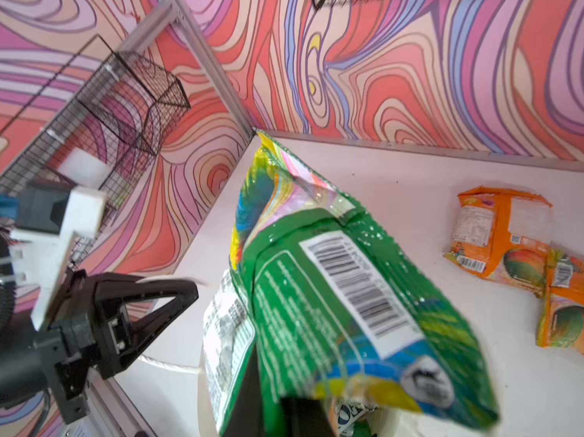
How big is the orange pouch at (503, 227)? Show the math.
Real size ≈ 14.4 cm
Edge pixels: (492, 280), (512, 189)
Apparent size = √((512 - 492)² + (280 - 189)²) = 93 px
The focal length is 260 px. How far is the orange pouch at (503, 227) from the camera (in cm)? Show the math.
Depth = focal length × real size / apparent size = 260 × 14.4 / 93 = 40.3 cm
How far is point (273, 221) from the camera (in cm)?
9.4
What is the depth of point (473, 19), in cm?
38.6
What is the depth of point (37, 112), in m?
0.453
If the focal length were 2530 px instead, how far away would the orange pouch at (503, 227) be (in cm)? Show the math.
Depth = focal length × real size / apparent size = 2530 × 14.4 / 93 = 391.7 cm
